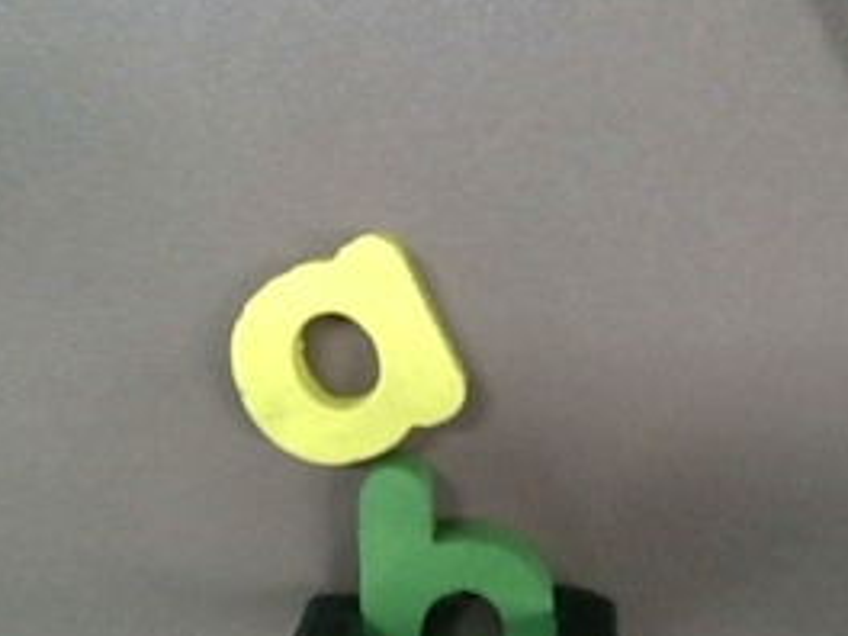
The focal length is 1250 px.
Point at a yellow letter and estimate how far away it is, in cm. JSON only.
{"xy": [371, 287], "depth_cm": 14.9}
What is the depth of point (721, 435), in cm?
15.6
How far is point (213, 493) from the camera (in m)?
0.158
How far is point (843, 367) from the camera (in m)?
0.155
